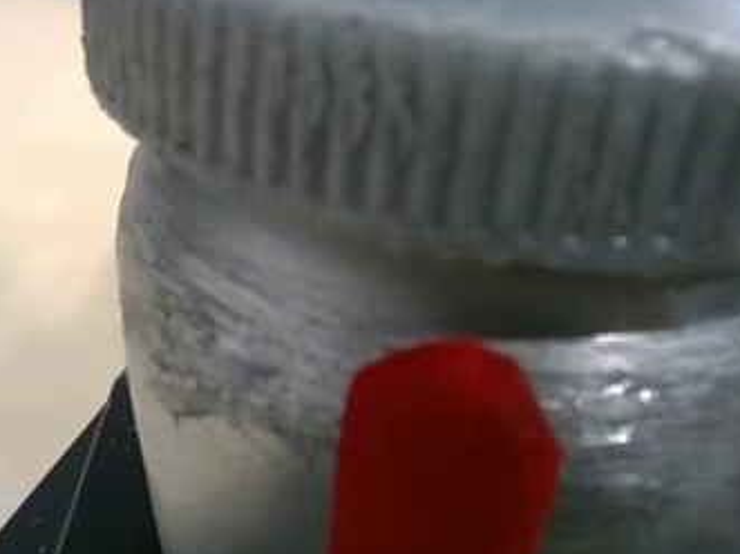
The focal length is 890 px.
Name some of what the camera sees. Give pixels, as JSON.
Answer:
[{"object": "jar", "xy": [486, 497]}]

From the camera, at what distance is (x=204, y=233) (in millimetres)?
55

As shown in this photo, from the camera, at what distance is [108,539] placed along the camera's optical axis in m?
0.063

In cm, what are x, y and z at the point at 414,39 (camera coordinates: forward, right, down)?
(4.6, 0.2, -1.2)

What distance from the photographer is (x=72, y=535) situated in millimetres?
63

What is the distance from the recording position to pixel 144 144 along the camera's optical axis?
0.055 meters

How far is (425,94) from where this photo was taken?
0.152 feet

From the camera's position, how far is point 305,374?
0.176 feet

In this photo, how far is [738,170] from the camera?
0.156 ft

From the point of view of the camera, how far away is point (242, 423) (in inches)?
2.13

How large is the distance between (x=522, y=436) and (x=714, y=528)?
0.014 metres

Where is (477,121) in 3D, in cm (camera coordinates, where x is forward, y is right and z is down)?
(4.6, 0.6, -0.8)
